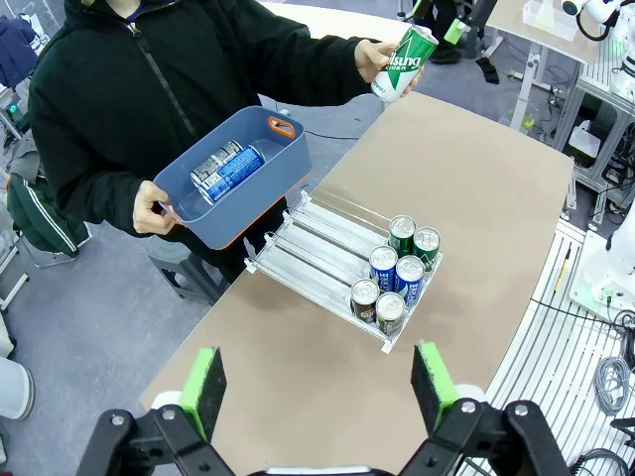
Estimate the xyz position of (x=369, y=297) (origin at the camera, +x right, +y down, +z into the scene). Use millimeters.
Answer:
(89, 101, 622)

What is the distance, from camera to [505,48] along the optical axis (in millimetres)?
2642

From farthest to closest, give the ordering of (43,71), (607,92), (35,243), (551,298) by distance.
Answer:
(35,243)
(607,92)
(551,298)
(43,71)

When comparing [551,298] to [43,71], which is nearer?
[43,71]

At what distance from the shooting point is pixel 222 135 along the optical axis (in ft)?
2.28

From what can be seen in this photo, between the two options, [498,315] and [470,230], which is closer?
[498,315]

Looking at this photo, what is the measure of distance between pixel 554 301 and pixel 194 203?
910mm

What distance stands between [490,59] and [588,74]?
1.51 metres

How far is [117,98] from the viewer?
1.888 ft

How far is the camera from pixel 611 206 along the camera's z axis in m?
1.64

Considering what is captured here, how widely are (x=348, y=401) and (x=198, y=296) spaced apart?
4.438 feet

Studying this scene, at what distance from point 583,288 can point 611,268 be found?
11.8 centimetres

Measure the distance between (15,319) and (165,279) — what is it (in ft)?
5.01

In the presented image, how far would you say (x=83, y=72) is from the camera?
1.700 feet

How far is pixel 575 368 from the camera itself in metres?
0.69

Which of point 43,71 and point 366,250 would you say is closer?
point 43,71

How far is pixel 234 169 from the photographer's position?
0.65 meters

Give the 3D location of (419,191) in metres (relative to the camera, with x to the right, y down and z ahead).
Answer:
(0.251, -0.121, 0.871)

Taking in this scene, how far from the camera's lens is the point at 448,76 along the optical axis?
2.48 meters

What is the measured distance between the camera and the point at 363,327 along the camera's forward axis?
28.18 inches

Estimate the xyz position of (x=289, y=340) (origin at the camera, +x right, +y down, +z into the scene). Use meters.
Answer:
(-0.064, 0.212, 0.730)

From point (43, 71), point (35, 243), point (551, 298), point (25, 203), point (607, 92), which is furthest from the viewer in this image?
point (35, 243)

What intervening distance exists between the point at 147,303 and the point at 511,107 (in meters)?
2.75
